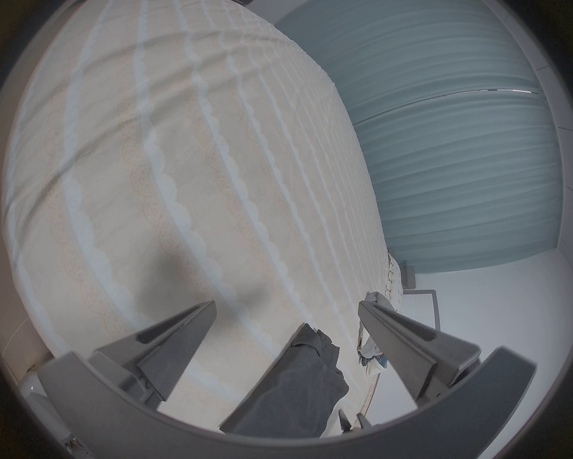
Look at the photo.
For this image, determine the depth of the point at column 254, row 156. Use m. The depth is 0.198m.
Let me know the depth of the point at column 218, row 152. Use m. Estimated at 0.157m.
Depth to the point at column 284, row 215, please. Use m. The depth is 0.229m.
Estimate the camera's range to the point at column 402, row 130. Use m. About 0.996m from the camera.
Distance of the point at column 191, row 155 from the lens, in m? Around 0.132m.
